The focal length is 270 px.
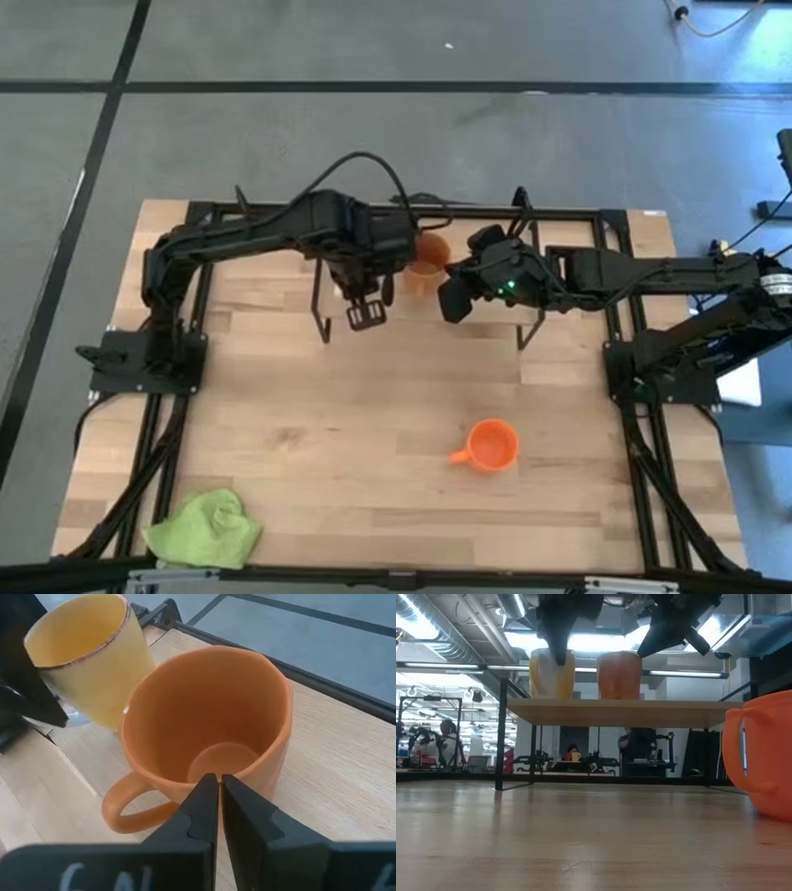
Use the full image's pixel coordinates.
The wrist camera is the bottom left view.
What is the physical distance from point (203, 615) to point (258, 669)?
2.05 meters

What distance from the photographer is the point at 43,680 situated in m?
0.19

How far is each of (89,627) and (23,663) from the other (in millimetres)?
86

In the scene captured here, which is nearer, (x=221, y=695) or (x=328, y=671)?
(x=221, y=695)

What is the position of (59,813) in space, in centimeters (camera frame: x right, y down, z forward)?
(-21.4, 10.9, 41.6)

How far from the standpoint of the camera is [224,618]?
1917mm

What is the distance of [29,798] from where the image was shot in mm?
444

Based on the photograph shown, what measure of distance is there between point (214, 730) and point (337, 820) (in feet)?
0.35

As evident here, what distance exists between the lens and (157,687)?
16.7 cm

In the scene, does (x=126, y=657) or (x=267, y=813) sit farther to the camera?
(x=126, y=657)

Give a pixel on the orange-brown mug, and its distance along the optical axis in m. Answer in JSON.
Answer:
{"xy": [207, 717], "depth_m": 0.200}

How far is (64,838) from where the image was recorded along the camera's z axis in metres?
0.39

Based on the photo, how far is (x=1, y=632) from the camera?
0.15 m

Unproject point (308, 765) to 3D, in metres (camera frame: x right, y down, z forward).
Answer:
(0.086, 0.018, 0.210)

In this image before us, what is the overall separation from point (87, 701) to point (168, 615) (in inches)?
15.91

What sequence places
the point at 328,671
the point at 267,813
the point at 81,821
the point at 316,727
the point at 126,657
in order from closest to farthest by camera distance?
the point at 267,813, the point at 126,657, the point at 316,727, the point at 81,821, the point at 328,671

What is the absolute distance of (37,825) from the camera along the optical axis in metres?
0.41

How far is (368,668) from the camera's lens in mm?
1363
